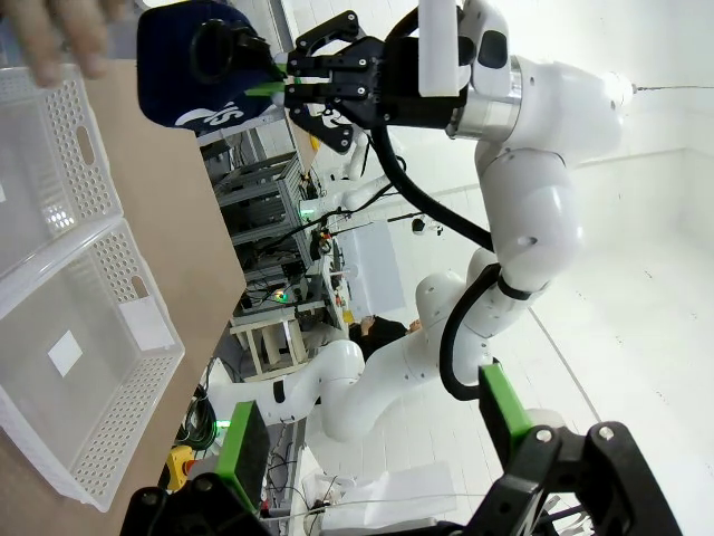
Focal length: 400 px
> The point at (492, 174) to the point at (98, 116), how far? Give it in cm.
57.2 centimetres
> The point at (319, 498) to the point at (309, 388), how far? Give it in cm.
53.1 centimetres
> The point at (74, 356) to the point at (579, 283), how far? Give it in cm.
478.7 centimetres
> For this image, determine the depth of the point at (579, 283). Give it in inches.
165.5 inches
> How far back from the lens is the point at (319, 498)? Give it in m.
1.170 metres
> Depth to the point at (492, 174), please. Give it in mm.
366 millimetres
